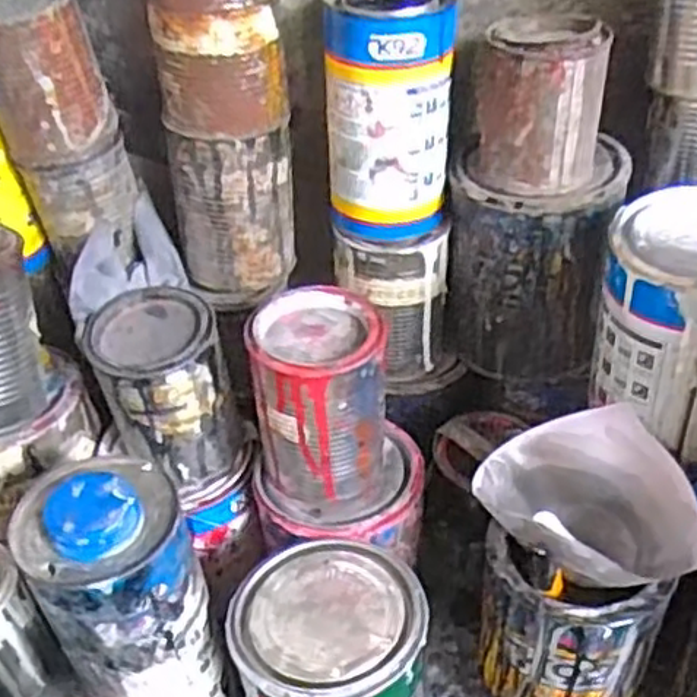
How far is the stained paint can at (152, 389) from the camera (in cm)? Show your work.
Edge pixels: (130, 291), (208, 486)
Physical span ~ 12.7 cm
Span in pixels = sqrt((208 - 130)**2 + (486 - 291)**2) = 210 px
Focal length ~ 870 px
Distance from the camera = focal length * physical span / span in pixels = 870 * 12.7 / 210 = 52.6 cm
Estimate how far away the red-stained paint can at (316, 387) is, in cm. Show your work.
Edge pixels: (320, 285), (320, 519)
Physical span ~ 13.4 cm
Span in pixels = 519 - 285 = 234 px
Distance from the camera = focal length * physical span / span in pixels = 870 * 13.4 / 234 = 49.8 cm
